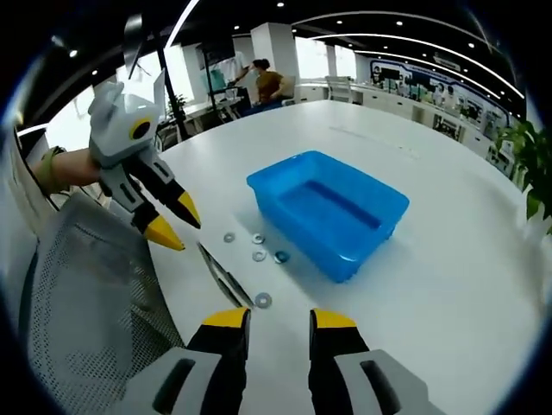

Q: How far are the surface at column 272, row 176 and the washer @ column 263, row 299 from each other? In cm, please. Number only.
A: 15.7
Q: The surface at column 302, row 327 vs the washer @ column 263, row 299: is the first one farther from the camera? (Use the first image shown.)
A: No
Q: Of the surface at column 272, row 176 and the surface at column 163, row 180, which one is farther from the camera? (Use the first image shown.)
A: surface at column 272, row 176
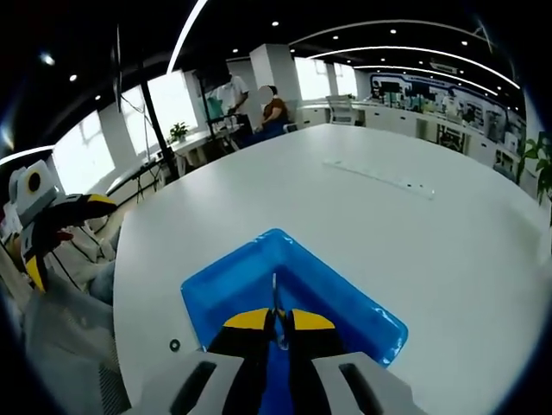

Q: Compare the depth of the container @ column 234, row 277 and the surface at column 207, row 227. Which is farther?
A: surface at column 207, row 227
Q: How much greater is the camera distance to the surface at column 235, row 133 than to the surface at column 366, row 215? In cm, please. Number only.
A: 179.6
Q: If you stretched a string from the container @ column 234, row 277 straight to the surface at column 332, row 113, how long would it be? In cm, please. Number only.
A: 302.7
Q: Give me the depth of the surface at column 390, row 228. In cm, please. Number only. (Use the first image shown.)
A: 14.4
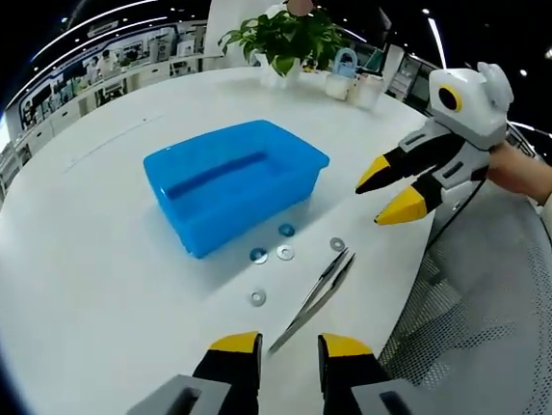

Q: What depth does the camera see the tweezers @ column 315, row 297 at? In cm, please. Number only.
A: 15.7
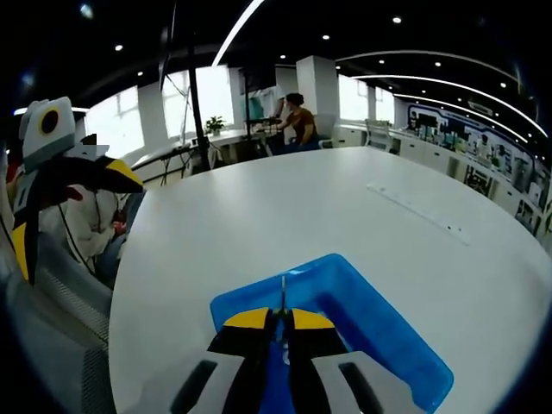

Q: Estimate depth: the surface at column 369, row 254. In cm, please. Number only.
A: 22.7
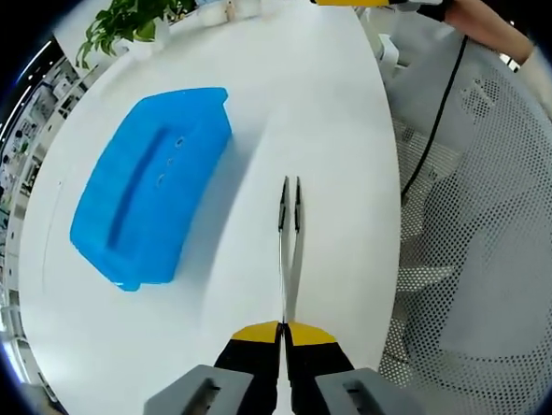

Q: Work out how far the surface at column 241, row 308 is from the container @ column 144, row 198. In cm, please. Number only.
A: 14.3
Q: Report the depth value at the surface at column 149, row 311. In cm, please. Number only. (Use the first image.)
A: 16.0
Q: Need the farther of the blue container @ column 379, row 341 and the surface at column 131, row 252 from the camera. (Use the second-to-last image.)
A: surface at column 131, row 252
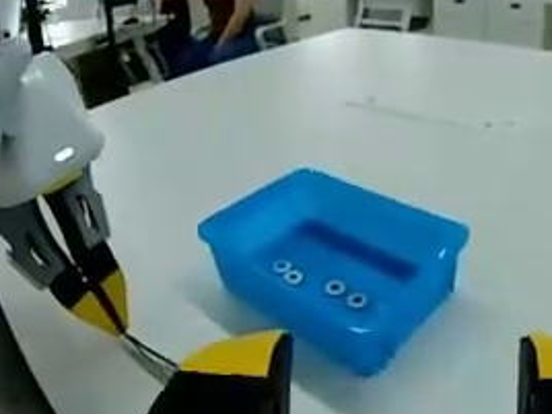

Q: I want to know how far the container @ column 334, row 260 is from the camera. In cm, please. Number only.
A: 35.4
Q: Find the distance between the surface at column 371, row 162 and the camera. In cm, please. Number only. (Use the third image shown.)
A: 33.6
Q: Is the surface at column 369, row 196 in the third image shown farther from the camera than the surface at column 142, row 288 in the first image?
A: Yes
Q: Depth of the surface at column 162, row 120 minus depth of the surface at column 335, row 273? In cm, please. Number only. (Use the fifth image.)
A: 5.6
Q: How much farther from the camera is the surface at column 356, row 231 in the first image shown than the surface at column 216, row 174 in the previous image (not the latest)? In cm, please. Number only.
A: 3.9
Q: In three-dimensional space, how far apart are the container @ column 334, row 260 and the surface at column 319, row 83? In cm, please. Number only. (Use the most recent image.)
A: 51.0
